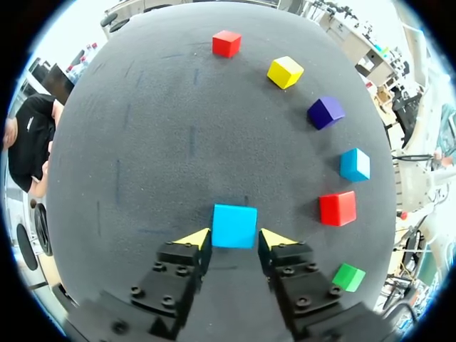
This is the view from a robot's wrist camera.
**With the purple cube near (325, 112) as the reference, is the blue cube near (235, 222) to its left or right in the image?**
left

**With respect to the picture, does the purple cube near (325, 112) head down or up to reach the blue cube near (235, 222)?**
down

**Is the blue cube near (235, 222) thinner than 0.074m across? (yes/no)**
yes

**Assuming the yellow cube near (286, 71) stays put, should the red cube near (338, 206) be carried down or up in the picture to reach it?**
up

